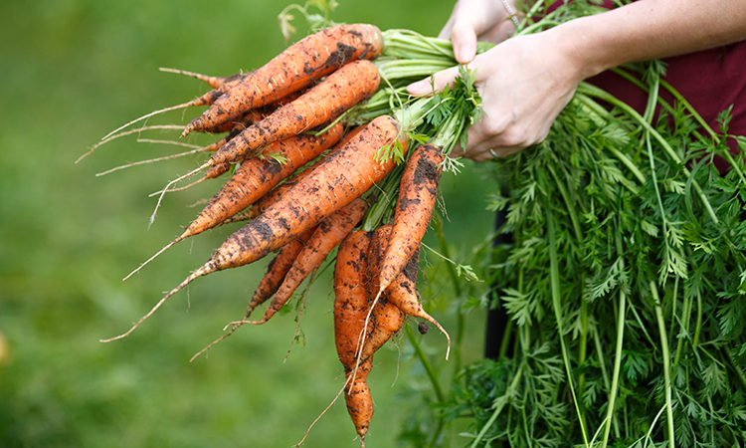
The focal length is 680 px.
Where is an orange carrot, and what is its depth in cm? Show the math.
Pixel: (305, 202)
Endpoints: (105, 339), (398, 133)
Size in the image = sqrt((398 - 105)^2 + (339 - 133)^2) = 358 px
Real size ≈ 16.5 cm
Distance = focal length * real size / size in the image = 680 * 16.5 / 358 = 31.3 cm
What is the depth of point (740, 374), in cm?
29.8
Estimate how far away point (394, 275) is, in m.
0.29
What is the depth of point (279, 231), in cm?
30.6
